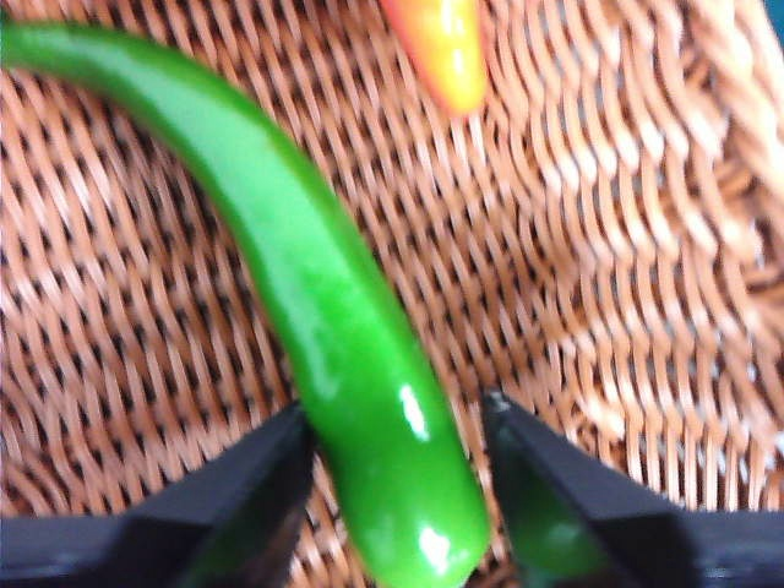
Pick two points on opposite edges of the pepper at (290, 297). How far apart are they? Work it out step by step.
Actual size ≈ 15.3 cm
Opposite edges: (94, 27), (479, 558)
Size in pixels = √((479 − 94)² + (558 − 27)²) = 656 px
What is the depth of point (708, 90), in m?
0.118
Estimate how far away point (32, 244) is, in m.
0.143
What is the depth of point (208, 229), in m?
0.147
